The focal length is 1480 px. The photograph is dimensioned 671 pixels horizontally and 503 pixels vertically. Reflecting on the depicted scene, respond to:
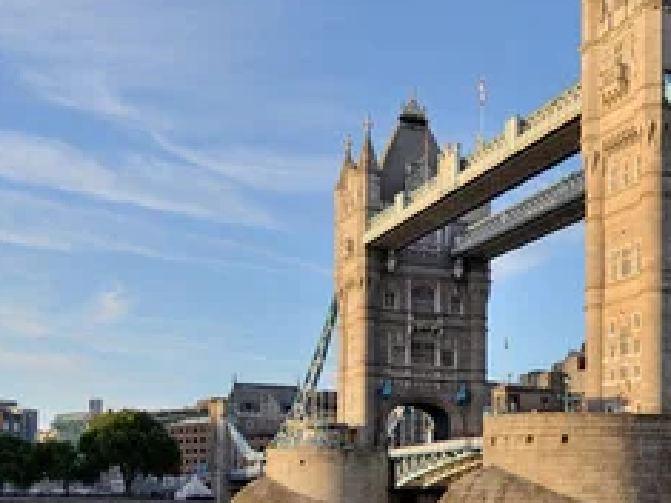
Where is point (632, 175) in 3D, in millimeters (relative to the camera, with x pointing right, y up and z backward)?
(10084, 2585, -49671)

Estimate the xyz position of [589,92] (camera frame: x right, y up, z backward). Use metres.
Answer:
(9.18, 5.74, -53.04)

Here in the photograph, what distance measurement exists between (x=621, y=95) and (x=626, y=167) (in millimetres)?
2488

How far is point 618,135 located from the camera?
1989 inches

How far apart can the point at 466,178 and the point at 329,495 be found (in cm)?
1794

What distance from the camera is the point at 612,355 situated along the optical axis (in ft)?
165

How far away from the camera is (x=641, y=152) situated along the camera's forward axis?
48.7 meters

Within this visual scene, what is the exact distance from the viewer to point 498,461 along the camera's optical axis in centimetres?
4483

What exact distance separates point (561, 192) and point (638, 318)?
19193 mm

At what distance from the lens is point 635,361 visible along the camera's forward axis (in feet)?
159

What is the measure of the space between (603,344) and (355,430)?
3051 centimetres

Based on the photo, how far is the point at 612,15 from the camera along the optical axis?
5139 centimetres

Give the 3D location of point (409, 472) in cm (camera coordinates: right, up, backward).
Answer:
(354, -1051, -7021)

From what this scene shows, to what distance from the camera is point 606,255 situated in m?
51.3

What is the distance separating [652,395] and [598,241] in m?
6.90

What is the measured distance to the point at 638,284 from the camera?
48.7 meters

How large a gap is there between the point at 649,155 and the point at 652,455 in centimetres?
1083

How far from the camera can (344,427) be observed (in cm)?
7792
